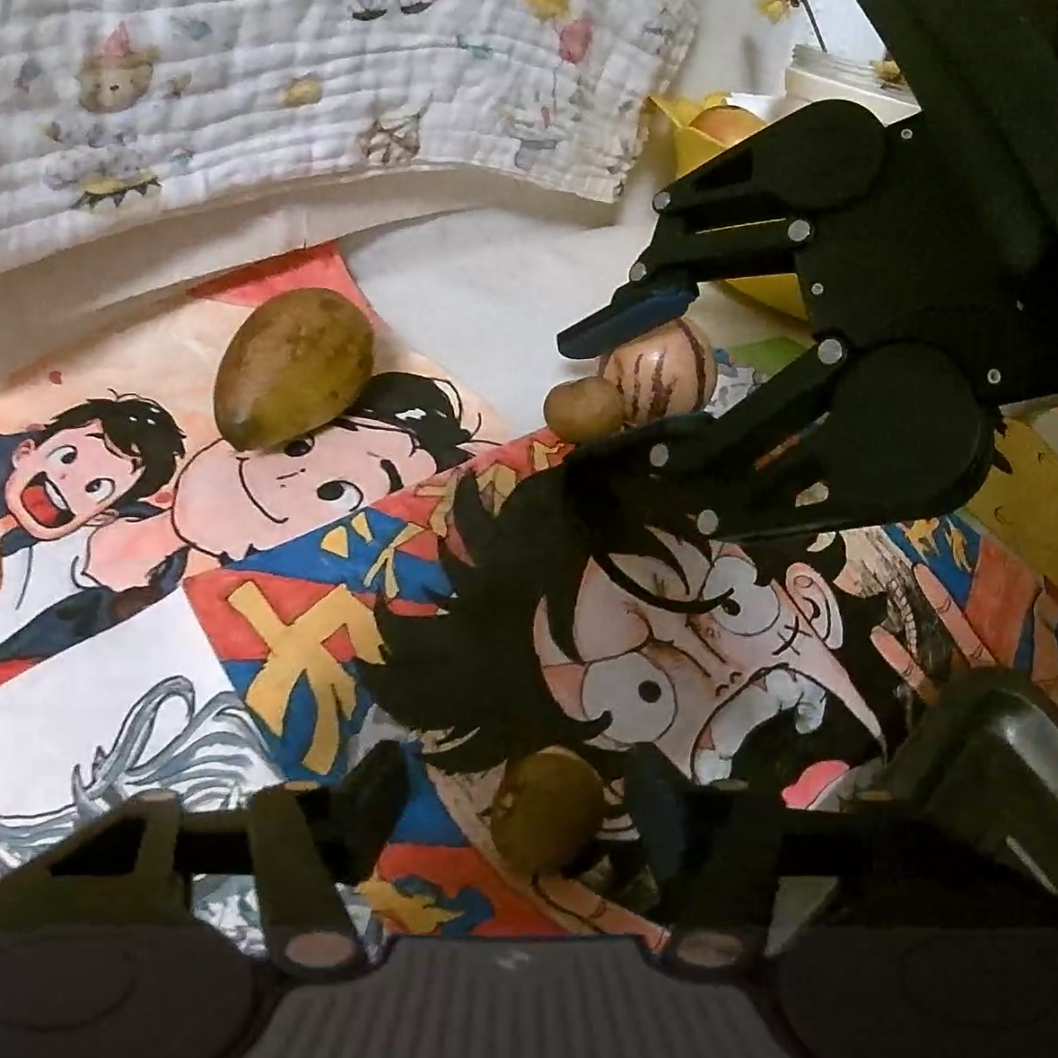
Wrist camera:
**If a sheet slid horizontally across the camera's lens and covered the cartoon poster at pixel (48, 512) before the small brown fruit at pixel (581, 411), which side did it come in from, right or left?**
left

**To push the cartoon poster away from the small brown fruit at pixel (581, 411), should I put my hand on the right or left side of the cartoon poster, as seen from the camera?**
right

